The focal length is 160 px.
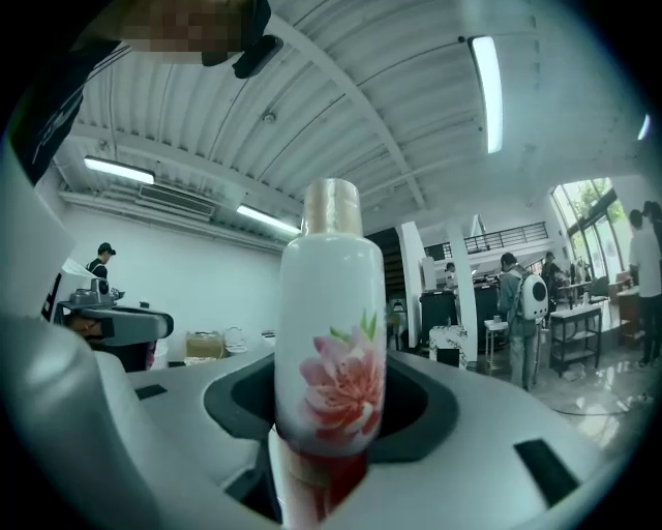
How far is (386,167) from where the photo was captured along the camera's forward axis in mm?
1755

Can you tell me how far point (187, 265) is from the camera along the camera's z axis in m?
2.21

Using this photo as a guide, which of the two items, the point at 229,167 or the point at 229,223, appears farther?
the point at 229,223

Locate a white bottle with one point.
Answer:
[328, 332]

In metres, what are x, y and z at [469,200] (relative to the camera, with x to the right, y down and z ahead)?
(2.109, -1.011, 1.854)

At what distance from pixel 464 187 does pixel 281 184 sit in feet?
9.23

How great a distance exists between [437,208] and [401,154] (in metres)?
1.24

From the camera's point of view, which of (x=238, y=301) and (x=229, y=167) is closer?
(x=229, y=167)

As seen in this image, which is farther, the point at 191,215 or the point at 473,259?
the point at 473,259

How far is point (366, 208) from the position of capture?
2.66 metres

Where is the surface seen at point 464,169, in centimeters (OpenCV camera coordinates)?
(183.6, -133.6, 157.0)

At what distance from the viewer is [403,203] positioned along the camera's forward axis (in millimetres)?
2477

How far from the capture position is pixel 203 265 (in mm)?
2423

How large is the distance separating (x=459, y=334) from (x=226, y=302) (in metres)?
3.65

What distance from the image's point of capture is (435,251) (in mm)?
6730

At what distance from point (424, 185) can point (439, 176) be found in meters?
0.26

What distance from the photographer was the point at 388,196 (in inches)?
91.24

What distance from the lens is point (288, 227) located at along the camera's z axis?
2.52 metres
